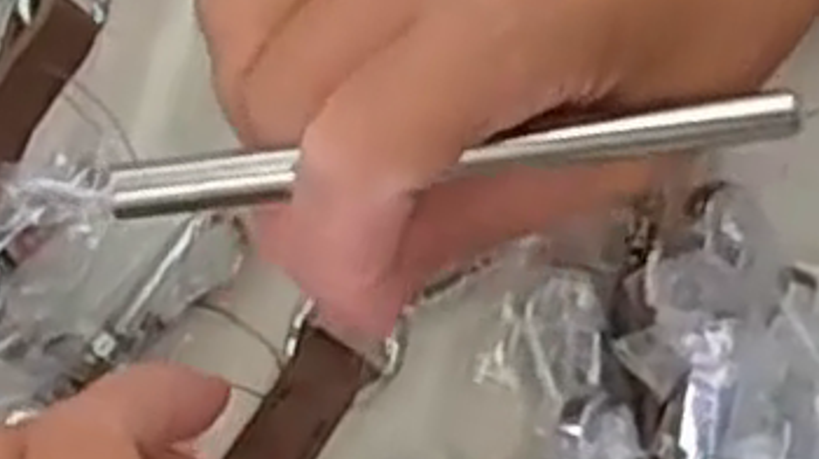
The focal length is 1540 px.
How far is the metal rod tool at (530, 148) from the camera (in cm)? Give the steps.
Opposite edges: (103, 196), (801, 113)
True size parallel to the image plane ~ 12.4 cm
Size in the image = sqrt((801 - 103)**2 + (196 - 113)**2) = 703 px
Depth = focal length * true size / size in the image = 1540 * 12.4 / 703 = 27.2 cm
